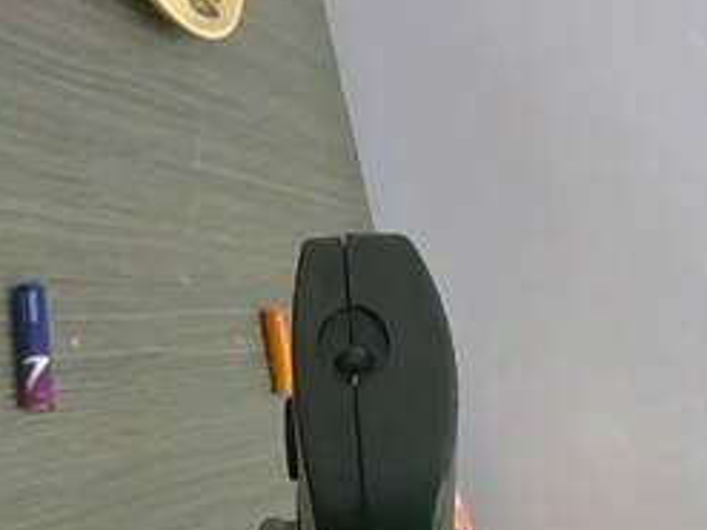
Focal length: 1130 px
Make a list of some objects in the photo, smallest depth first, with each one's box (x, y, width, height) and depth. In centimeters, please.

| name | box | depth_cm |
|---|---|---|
| blue and purple marker | [11, 281, 46, 132] | 37.3 |
| orange marker | [260, 307, 32, 88] | 56.3 |

